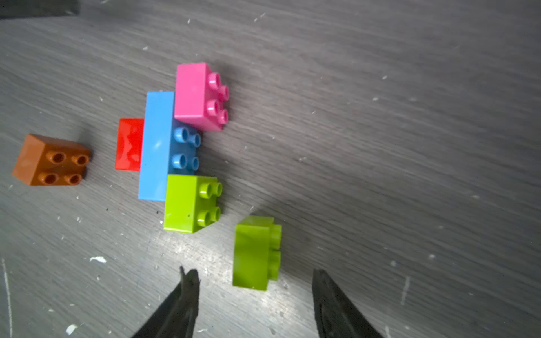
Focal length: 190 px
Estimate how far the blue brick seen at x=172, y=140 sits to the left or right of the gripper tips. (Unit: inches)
Left 2.2in
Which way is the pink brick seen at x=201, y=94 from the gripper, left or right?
Left
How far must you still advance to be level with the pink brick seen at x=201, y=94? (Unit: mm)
55mm
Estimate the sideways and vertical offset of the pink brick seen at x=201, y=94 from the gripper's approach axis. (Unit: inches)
Left 1.5in / up 3.0in
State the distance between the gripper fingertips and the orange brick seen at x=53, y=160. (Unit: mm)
171mm
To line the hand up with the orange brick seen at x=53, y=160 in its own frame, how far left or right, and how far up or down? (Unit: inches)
Left 6.1in / up 1.3in
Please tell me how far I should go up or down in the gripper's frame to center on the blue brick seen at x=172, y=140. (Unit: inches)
Up 2.1in
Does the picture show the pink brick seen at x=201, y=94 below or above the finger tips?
Above
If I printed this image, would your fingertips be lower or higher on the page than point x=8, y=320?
Higher
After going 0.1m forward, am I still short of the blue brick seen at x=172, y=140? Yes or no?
No
